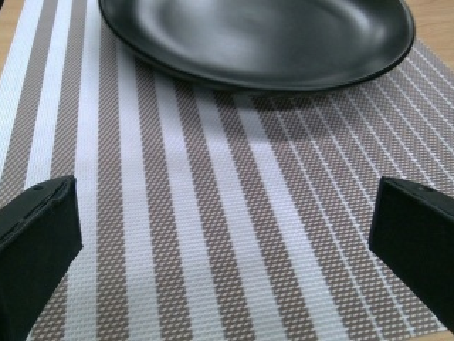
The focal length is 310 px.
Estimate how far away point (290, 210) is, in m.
0.143
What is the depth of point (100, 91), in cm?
18.6
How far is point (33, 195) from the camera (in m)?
0.076
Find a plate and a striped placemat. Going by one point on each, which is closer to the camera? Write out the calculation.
Plate: pixel (256, 46), depth ~ 21.9 cm
Striped placemat: pixel (227, 181), depth ~ 15.2 cm
Comparison: 15.2 < 21.9
Closer to the camera: striped placemat
